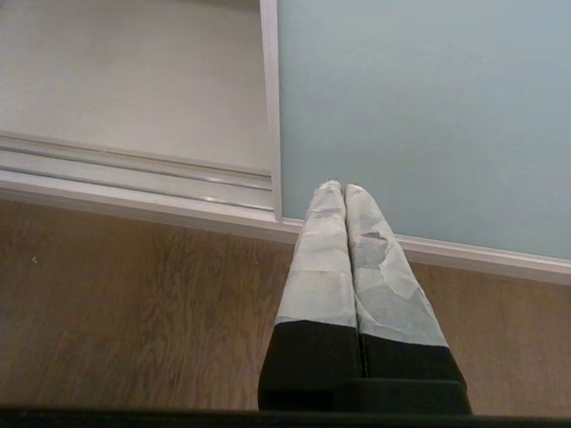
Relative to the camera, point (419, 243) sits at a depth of 68 centimeters.
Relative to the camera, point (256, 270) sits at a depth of 75 centimeters.
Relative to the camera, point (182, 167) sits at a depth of 76 centimeters.
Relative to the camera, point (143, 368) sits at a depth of 68 centimeters.
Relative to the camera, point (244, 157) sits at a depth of 77 centimeters.
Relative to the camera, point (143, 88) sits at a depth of 83 centimeters.
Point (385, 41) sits 32 centimeters from the camera.
